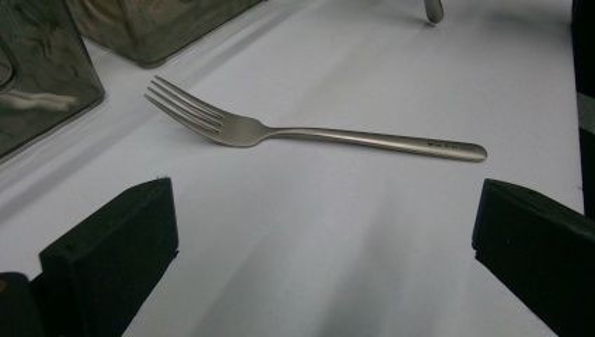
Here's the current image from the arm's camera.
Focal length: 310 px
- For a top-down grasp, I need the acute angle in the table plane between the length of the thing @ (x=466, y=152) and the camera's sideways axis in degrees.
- Approx. 5°
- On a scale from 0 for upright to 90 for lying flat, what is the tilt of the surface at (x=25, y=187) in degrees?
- Approx. 90°
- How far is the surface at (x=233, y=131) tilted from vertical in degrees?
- Approx. 79°
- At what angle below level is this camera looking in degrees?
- Approx. 52°
